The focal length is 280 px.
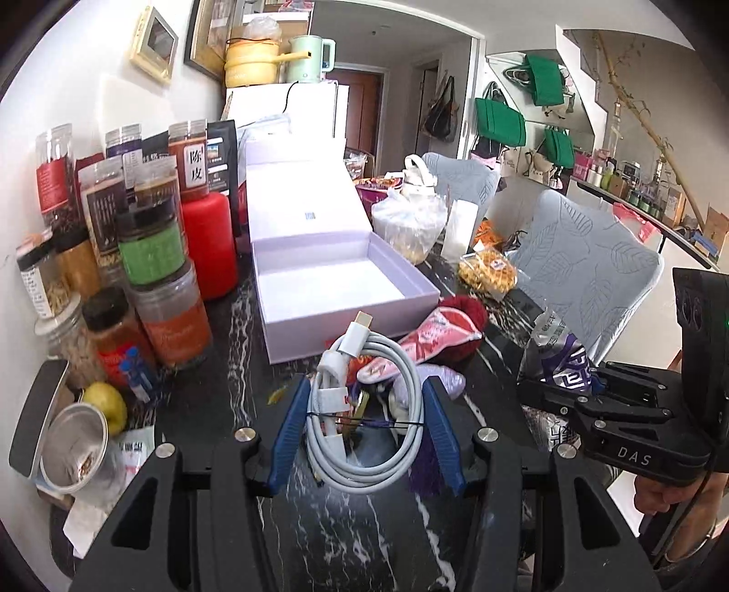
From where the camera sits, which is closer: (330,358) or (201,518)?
(330,358)

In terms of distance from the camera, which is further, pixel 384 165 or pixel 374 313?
pixel 384 165

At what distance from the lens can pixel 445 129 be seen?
192.2 cm

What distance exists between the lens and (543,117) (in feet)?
5.564

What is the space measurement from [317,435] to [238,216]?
0.498 meters

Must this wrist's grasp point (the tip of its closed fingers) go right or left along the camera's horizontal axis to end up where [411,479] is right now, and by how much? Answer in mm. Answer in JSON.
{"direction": "right", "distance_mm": 43}

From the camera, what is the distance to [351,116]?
10.867 ft

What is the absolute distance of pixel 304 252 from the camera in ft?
1.579

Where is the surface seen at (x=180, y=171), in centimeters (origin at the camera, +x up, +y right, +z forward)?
(18.5, -24.7, 28.6)

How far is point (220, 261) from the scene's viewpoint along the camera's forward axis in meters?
0.373

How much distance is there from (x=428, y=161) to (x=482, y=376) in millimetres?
965

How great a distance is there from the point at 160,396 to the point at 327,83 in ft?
4.074

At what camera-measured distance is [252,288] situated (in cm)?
43.1

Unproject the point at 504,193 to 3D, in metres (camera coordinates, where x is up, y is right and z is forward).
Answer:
(1.010, 1.237, 2.085)

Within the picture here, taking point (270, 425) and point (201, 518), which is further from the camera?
point (201, 518)

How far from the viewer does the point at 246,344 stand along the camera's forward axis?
32.7 centimetres

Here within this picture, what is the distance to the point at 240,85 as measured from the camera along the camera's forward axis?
0.763 metres

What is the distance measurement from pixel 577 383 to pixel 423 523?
15.9 centimetres

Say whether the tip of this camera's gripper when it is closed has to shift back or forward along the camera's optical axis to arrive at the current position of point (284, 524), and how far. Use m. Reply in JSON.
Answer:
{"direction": "forward", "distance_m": 0.035}

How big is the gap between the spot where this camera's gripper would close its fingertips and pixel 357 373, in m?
0.147

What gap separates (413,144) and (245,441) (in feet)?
11.507

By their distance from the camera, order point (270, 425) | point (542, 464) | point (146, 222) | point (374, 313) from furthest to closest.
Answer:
point (374, 313), point (146, 222), point (270, 425), point (542, 464)

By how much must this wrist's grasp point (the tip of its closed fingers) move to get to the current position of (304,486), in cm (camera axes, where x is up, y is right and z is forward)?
(-11.5, -4.9, 6.6)

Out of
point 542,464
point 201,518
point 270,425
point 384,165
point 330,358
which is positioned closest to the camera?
point 542,464

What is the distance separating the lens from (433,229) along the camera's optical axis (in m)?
0.491

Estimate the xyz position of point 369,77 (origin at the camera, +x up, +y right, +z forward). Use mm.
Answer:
(3270, 87, 2968)

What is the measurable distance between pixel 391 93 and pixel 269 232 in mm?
3780
